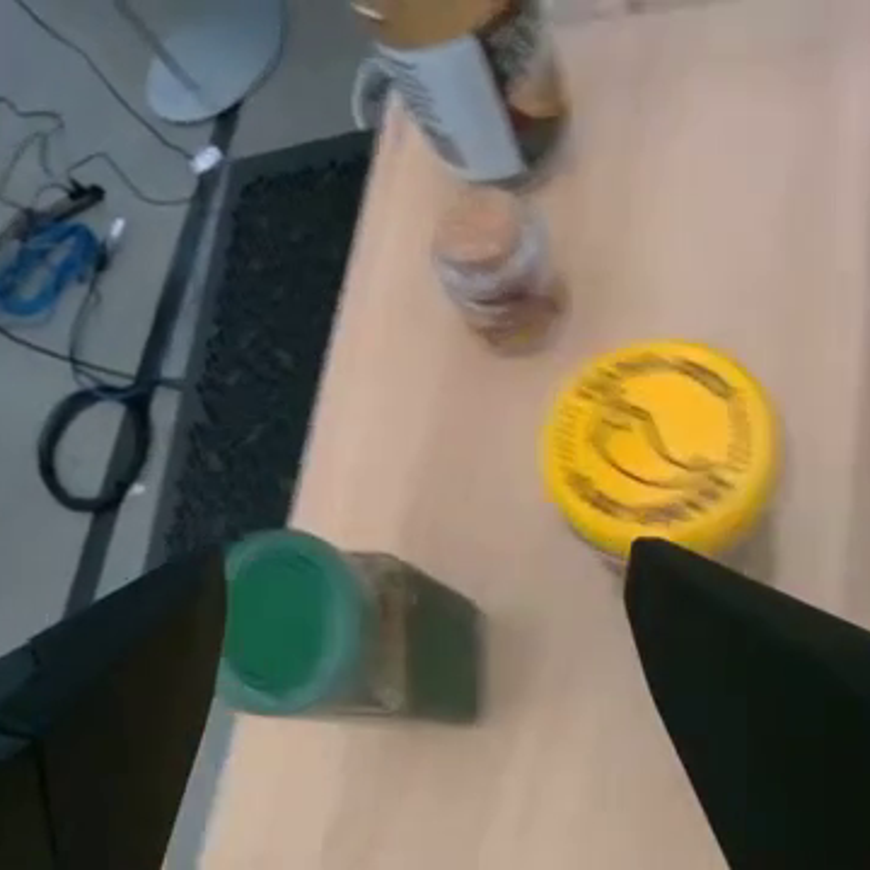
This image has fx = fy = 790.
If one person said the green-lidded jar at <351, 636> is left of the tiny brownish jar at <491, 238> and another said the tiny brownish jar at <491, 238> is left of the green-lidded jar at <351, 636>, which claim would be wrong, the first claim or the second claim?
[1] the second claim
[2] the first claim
1
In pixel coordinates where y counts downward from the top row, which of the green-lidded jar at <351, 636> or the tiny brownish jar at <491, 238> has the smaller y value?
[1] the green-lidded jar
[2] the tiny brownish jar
2
